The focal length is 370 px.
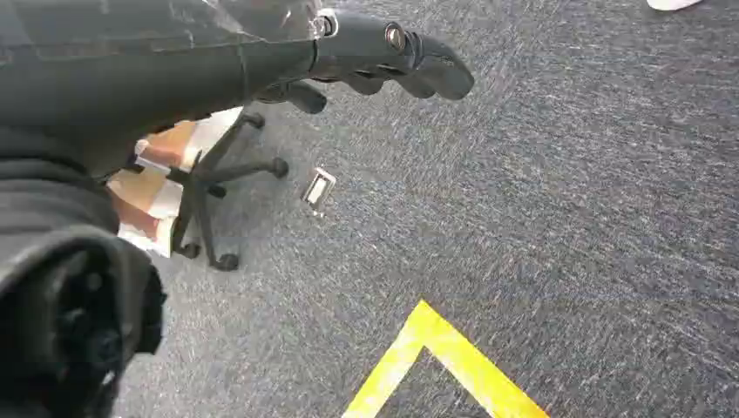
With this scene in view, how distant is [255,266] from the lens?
39.19 inches

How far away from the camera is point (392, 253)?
72.4cm

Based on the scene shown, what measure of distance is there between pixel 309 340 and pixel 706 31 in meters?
0.843

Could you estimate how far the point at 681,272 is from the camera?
440mm

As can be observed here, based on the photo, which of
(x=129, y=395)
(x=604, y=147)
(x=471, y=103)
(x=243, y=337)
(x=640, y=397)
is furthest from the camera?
(x=129, y=395)

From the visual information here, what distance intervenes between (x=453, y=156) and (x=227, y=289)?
2.407 feet

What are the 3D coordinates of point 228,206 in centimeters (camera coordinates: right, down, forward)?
(-46.3, -1.3, 117.2)

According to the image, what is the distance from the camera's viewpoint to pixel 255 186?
3.629 feet

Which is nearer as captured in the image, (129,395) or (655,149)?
(655,149)

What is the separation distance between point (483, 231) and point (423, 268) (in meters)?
0.128

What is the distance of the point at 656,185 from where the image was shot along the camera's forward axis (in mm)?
485

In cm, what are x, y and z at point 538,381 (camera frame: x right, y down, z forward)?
(21.8, 23.0, 49.7)

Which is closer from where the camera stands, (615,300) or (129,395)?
(615,300)

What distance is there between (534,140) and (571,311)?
27.7cm

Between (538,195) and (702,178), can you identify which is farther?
(538,195)

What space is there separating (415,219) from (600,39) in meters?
0.430

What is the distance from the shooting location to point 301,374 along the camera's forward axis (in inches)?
30.68

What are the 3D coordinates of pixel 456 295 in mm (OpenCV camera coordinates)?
(132, 139, 614)

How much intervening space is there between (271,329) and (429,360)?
43.4 cm

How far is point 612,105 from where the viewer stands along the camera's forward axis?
554 mm

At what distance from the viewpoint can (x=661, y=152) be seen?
0.494 m

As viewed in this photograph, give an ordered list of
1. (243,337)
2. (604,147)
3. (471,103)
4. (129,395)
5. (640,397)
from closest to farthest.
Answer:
(640,397) < (604,147) < (471,103) < (243,337) < (129,395)

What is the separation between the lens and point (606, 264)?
49.1 cm
